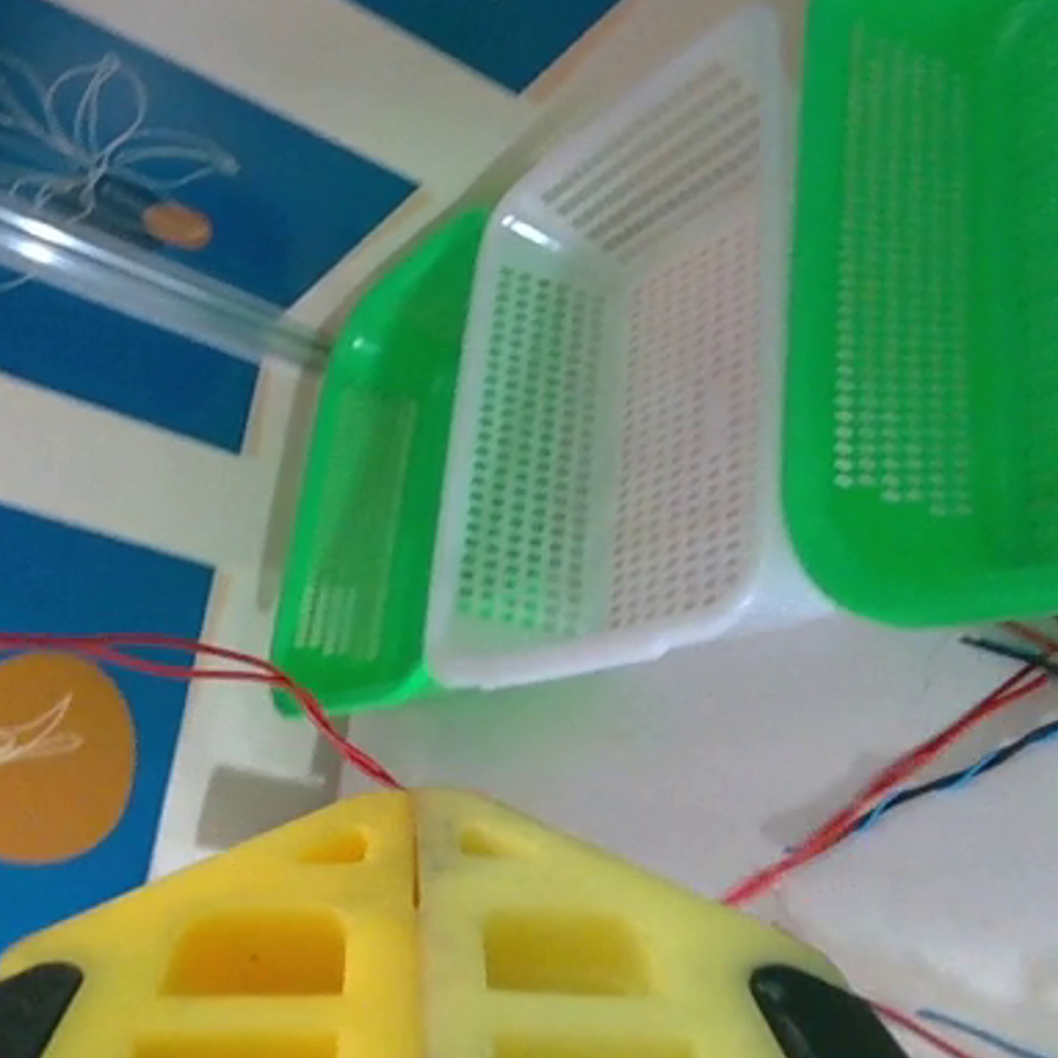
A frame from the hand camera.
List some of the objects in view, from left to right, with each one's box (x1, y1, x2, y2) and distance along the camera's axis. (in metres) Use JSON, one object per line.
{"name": "green plastic basket", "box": [271, 213, 486, 713], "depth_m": 0.900}
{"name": "white plastic basket", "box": [425, 8, 826, 688], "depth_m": 0.703}
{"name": "red wire", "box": [721, 666, 1047, 906], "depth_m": 0.432}

